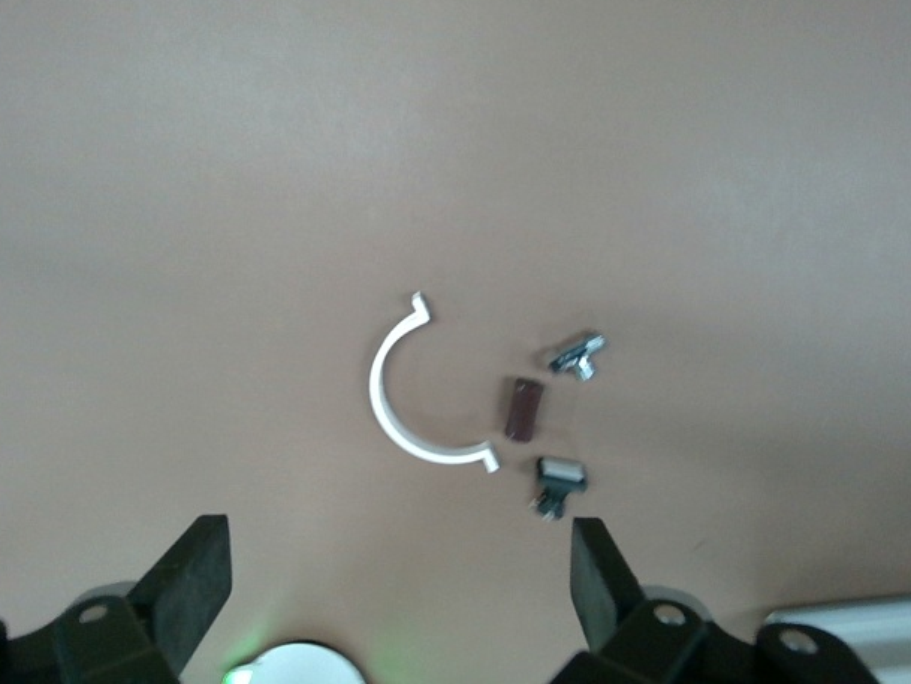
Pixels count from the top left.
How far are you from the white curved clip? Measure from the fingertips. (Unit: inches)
17.5 inches
